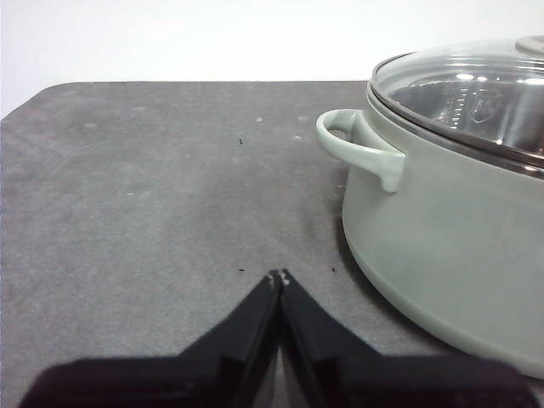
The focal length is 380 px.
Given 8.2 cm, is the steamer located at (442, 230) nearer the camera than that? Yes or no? No.
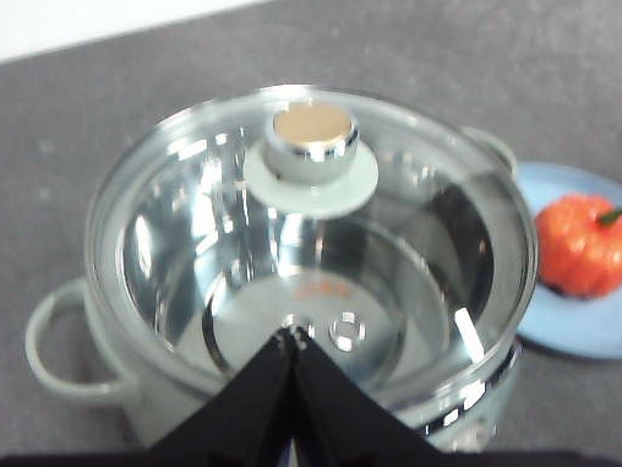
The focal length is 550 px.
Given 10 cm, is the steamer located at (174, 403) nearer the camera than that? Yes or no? No.
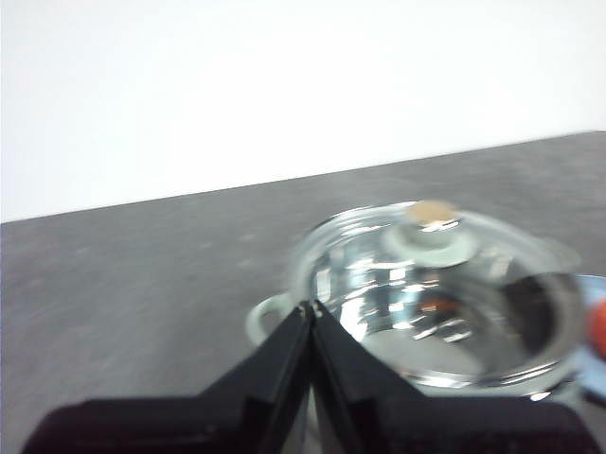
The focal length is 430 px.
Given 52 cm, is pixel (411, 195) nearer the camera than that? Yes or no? No.
